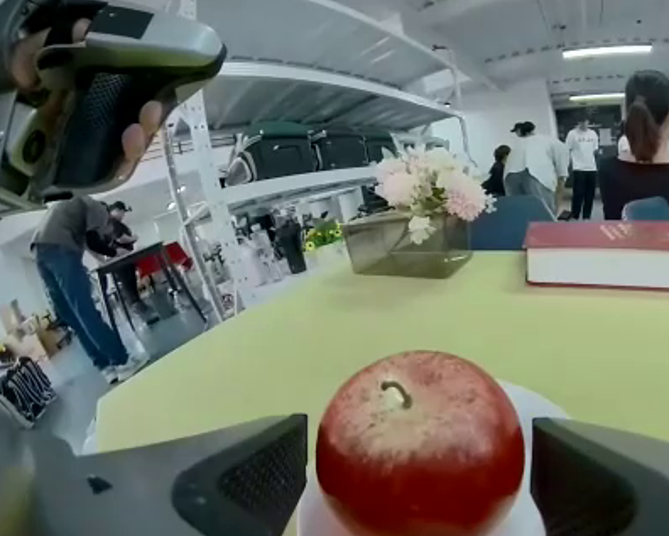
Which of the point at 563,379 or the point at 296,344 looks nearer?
the point at 563,379

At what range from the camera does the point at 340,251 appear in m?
1.14

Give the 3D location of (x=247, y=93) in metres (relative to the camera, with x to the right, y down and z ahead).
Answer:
(-0.385, -0.702, 0.979)

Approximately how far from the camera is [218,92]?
88.1 centimetres

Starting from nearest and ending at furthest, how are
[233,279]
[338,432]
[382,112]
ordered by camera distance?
[338,432], [233,279], [382,112]

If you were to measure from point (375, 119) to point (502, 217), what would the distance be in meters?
1.37

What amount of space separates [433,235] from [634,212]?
49.8cm

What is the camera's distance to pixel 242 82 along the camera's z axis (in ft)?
2.80

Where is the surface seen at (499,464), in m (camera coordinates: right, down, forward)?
(0.041, 0.053, 0.046)

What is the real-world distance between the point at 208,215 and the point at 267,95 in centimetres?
56.0

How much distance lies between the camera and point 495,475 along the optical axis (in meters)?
0.04

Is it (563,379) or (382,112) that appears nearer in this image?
(563,379)

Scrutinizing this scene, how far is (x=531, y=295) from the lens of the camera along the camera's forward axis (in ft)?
0.76

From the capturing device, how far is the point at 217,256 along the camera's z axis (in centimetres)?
275.9

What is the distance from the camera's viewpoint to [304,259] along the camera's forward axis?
1105 millimetres

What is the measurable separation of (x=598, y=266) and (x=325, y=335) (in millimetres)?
332

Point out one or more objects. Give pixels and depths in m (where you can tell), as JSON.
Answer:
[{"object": "tan tissue box", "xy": [407, 246]}, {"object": "red book", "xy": [632, 259], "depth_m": 0.153}, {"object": "red apple", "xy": [418, 452], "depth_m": 0.053}]

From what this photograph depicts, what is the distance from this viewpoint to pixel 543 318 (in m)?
0.19
